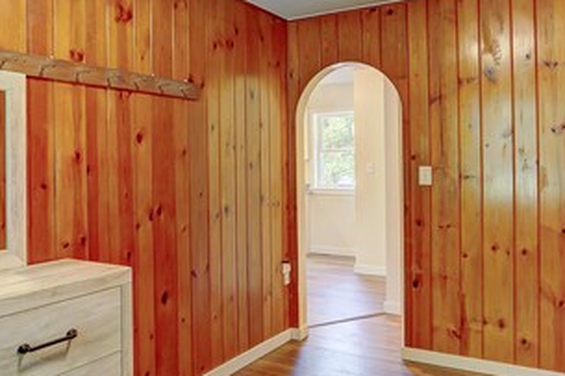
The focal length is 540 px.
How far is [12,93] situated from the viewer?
1.95 m

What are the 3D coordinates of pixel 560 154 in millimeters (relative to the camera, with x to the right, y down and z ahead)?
(1564, -198, 3281)

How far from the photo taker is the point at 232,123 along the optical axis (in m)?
3.39

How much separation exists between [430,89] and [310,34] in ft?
3.15

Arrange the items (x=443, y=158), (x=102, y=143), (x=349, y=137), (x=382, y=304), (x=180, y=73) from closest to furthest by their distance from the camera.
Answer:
(x=102, y=143)
(x=180, y=73)
(x=443, y=158)
(x=382, y=304)
(x=349, y=137)

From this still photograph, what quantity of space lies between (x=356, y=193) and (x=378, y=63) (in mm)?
3077

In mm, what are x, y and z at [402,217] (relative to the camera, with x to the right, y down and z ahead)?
(777, 192, 3706)

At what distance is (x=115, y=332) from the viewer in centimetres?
199

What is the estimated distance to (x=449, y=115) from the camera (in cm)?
352

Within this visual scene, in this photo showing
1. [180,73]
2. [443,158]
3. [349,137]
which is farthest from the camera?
[349,137]

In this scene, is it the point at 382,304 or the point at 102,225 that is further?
the point at 382,304

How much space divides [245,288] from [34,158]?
178 cm

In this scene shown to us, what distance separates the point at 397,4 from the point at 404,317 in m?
2.07

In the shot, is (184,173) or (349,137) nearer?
(184,173)

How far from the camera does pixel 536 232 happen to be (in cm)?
336

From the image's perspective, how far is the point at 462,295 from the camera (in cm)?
356

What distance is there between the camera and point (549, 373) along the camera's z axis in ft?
11.0

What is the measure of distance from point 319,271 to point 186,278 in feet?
12.3

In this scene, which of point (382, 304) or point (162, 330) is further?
point (382, 304)

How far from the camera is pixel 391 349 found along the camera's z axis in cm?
388

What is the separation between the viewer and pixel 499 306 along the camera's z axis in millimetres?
3473

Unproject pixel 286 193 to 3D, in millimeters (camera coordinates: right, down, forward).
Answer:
(6, 37, 4019)

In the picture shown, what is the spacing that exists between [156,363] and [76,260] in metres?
0.81
